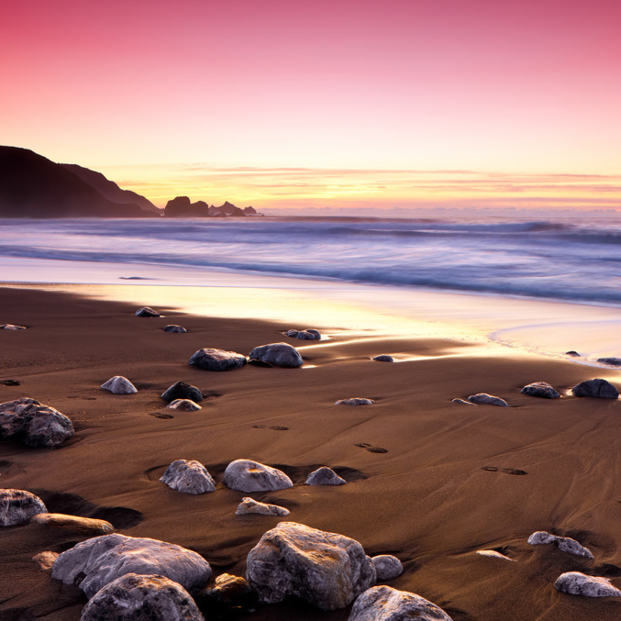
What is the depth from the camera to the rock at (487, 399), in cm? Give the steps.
Edge pixels: (466, 398), (506, 402)
True size parallel to the image plane ≈ 28.1 cm
Size in the image = √((506 − 466)² + (402 − 398)²) = 40 px
Focal length ≈ 660 px
Distance = focal length × true size ÷ size in the image = 660 × 28.1 ÷ 40 = 463.6 cm
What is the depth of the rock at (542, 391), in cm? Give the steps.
Edge pixels: (520, 390), (560, 395)
True size parallel to the image plane ≈ 30.0 cm
Size in the image = √((560 − 520)² + (395 − 390)²) = 40 px
Distance = focal length × true size ÷ size in the image = 660 × 30.0 ÷ 40 = 495.0 cm
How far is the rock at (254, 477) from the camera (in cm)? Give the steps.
Edge pixels: (224, 471), (292, 485)
True size parallel to the image plane ≈ 30.5 cm
Size in the image = √((292 − 224)² + (485 − 471)²) = 69 px
Distance = focal length × true size ÷ size in the image = 660 × 30.5 ÷ 69 = 291.7 cm
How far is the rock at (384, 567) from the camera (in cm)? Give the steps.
Edge pixels: (373, 567), (403, 567)
True size parallel to the image plane ≈ 10.1 cm
Size in the image = 403 − 373 = 30 px
Distance = focal length × true size ÷ size in the image = 660 × 10.1 ÷ 30 = 222.2 cm
